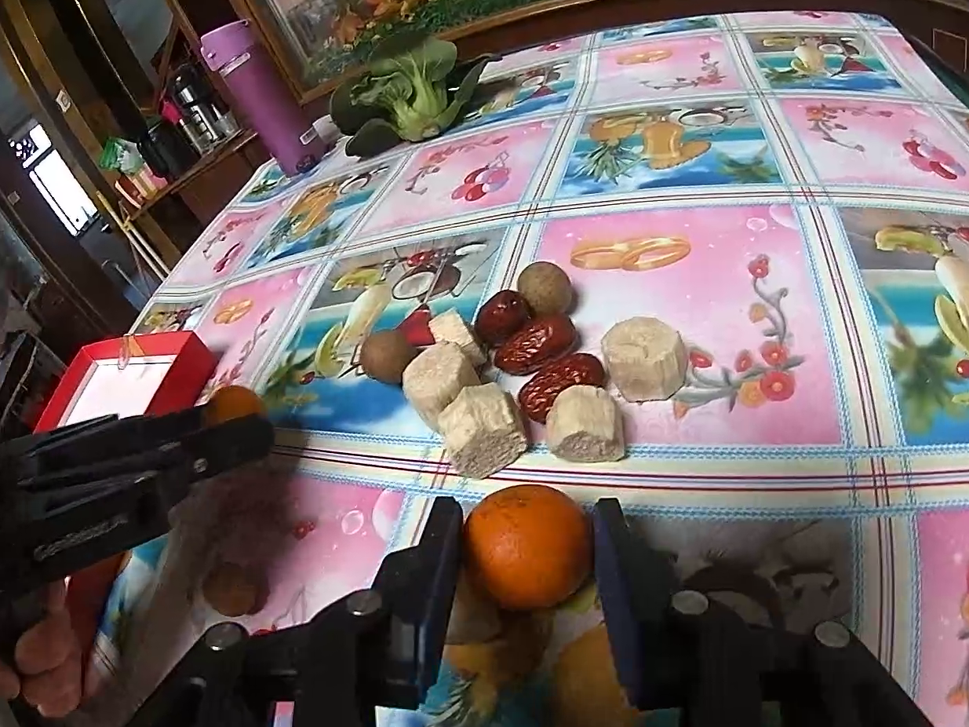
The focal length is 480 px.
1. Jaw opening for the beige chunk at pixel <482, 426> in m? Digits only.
0.024
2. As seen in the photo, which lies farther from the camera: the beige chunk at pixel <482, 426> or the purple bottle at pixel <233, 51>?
purple bottle
